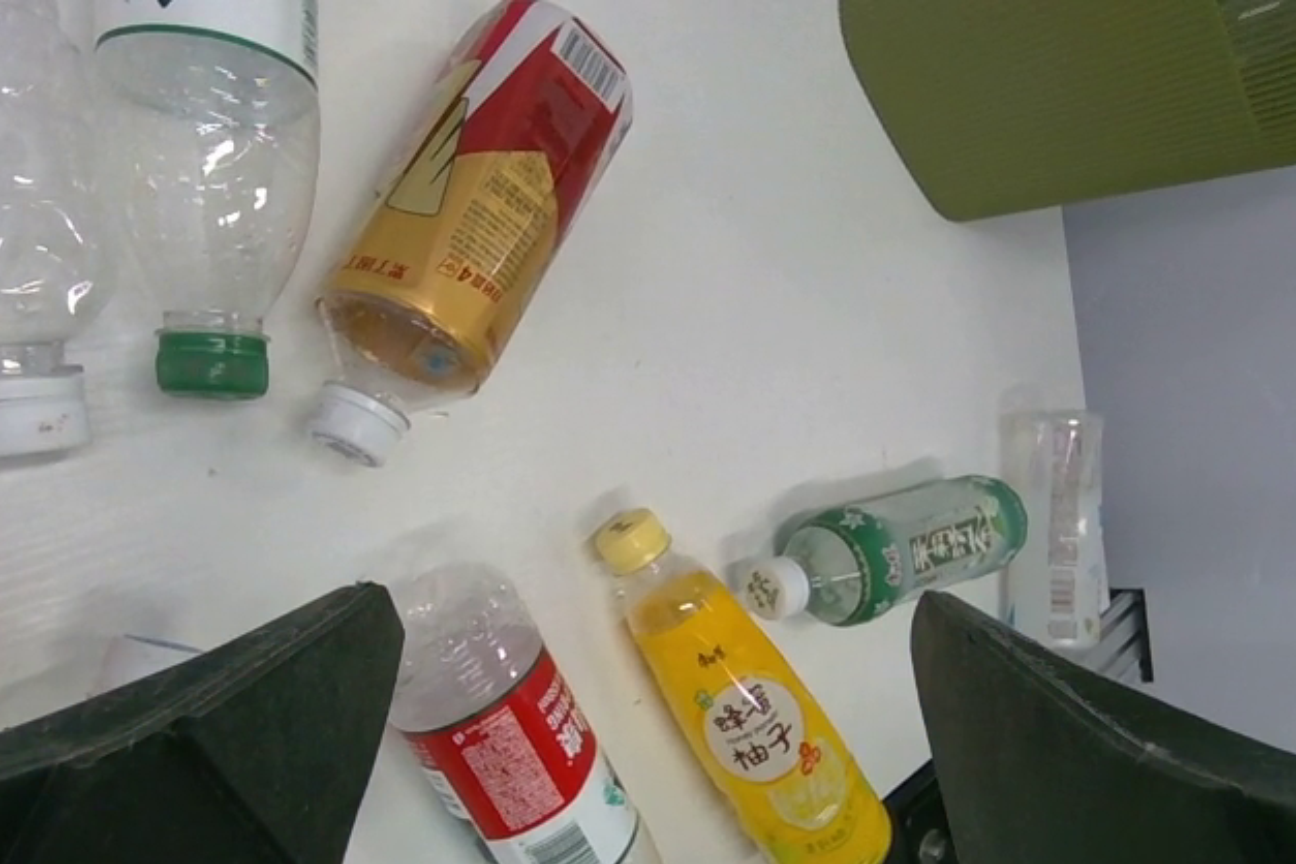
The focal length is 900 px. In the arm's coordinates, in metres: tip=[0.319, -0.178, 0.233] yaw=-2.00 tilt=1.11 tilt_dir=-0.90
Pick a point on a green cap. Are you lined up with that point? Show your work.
Green cap: at (207, 360)
Where the gripper would land if it went straight down: (250, 569)
Offset right in the picture: about -0.025 m
Offset up in the picture: about 0.065 m
Picture right, in the arm's axes = (cos(yaw), sin(yaw)) = (cos(-2.00), sin(-2.00)) = (-0.416, -0.909)
Picture up, in the arm's axes = (-sin(yaw), cos(yaw)) = (0.909, -0.416)
Move = offset right * picture right + offset up * picture up = -0.025 * (-0.416, -0.909) + 0.065 * (0.909, -0.416) = (0.069, -0.004) m
Target = tip + move = (0.319, -0.178) + (0.069, -0.004) = (0.388, -0.182) m
Distance to move = sqrt(0.069^2 + (-0.004)^2) = 0.069 m
Lined up (within 0.02 m)? 0.069 >= 0.02, so no
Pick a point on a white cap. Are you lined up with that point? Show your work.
White cap: at (360, 424)
Where the gripper would land if it went straight down: (250, 569)
Offset right in the picture: about 0.022 m
Offset up in the picture: about 0.050 m
Picture right, in the arm's axes = (cos(yaw), sin(yaw)) = (cos(-2.00), sin(-2.00)) = (-0.416, -0.909)
Picture up, in the arm's axes = (-sin(yaw), cos(yaw)) = (0.909, -0.416)
Move = offset right * picture right + offset up * picture up = 0.022 * (-0.416, -0.909) + 0.050 * (0.909, -0.416) = (0.036, -0.041) m
Target = tip + move = (0.319, -0.178) + (0.036, -0.041) = (0.355, -0.219) m
Distance to move = sqrt(0.036^2 + (-0.041)^2) = 0.055 m
Lined up (within 0.02 m)? 0.055 >= 0.02, so no
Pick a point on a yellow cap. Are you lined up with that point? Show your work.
Yellow cap: at (633, 538)
Where the gripper would land if it went straight down: (250, 569)
Offset right in the picture: about 0.151 m
Offset up in the picture: about 0.012 m
Picture right, in the arm's axes = (cos(yaw), sin(yaw)) = (cos(-2.00), sin(-2.00)) = (-0.416, -0.909)
Picture up, in the arm's axes = (-sin(yaw), cos(yaw)) = (0.909, -0.416)
Move = offset right * picture right + offset up * picture up = 0.151 * (-0.416, -0.909) + 0.012 * (0.909, -0.416) = (-0.052, -0.142) m
Target = tip + move = (0.319, -0.178) + (-0.052, -0.142) = (0.267, -0.320) m
Distance to move = sqrt((-0.052)^2 + (-0.142)^2) = 0.151 m
Lined up (within 0.02 m)? 0.151 >= 0.02, so no
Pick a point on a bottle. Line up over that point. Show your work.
Bottle: at (761, 734)
Where the gripper would land if it went straight down: (250, 569)
Offset right in the picture: about 0.209 m
Offset up in the picture: about -0.079 m
Picture right, in the arm's axes = (cos(yaw), sin(yaw)) = (cos(-2.00), sin(-2.00)) = (-0.416, -0.909)
Picture up, in the arm's axes = (-sin(yaw), cos(yaw)) = (0.909, -0.416)
Move = offset right * picture right + offset up * picture up = 0.209 * (-0.416, -0.909) + (-0.079) * (0.909, -0.416) = (-0.159, -0.157) m
Target = tip + move = (0.319, -0.178) + (-0.159, -0.157) = (0.160, -0.335) m
Distance to move = sqrt((-0.159)^2 + (-0.157)^2) = 0.223 m
Already lined up (within 0.02 m)? 0.223 >= 0.02, so no
